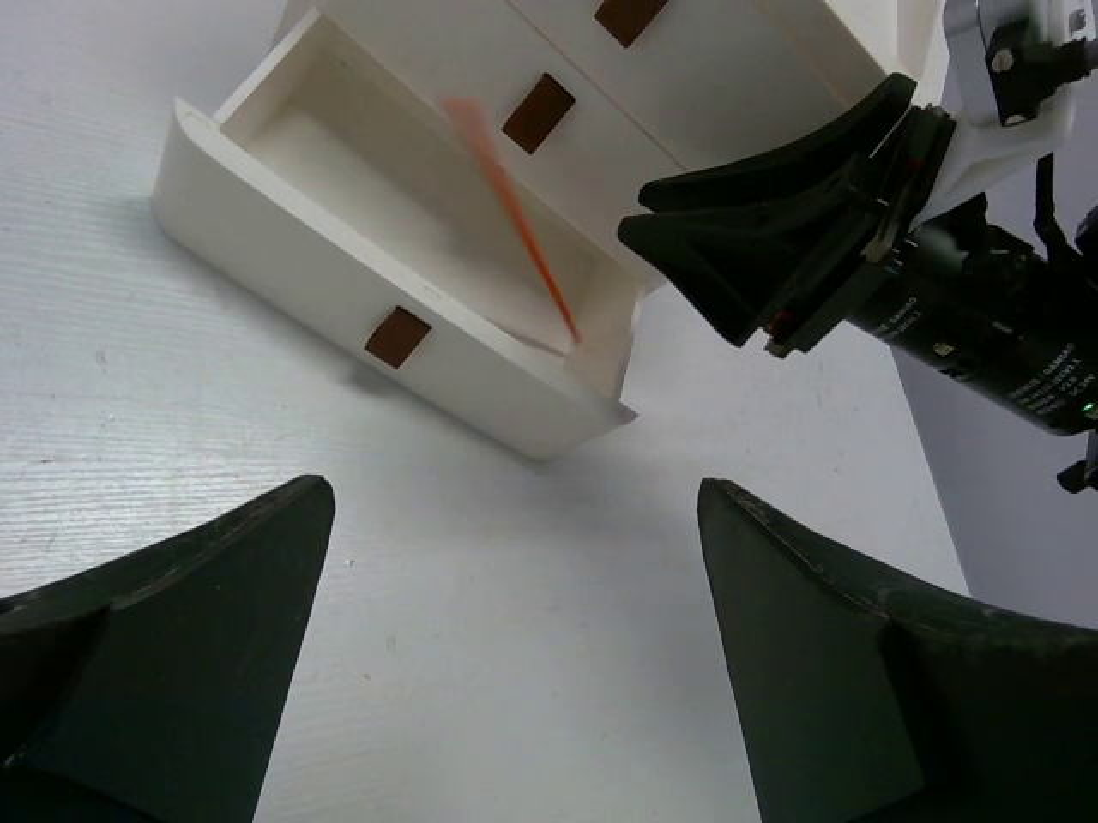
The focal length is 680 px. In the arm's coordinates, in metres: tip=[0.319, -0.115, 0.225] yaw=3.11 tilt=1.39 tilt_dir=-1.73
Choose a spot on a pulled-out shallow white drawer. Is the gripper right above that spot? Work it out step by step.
Pulled-out shallow white drawer: at (326, 189)
Going straight down, the gripper lands at: (252, 623)
Offset right in the picture ≈ -0.009 m, ignoring height (the point only appears right of the landing spot because of the viewpoint)
Offset up in the picture ≈ 0.244 m
Picture right, in the arm's axes = (cos(yaw), sin(yaw)) = (cos(3.11), sin(3.11)) = (-1.000, 0.032)
Picture up, in the arm's axes = (-sin(yaw), cos(yaw)) = (-0.032, -1.000)
Move = offset right × picture right + offset up × picture up = -0.009 × (-1.000, 0.032) + 0.244 × (-0.032, -1.000) = (0.001, -0.244) m
Goal = tip + move = (0.319, -0.115) + (0.001, -0.244) = (0.320, -0.359) m
Length of the move = √(0.001² + (-0.244)²) = 0.244 m
Lined up (within 0.02 m)? 0.244 ≥ 0.02, so no
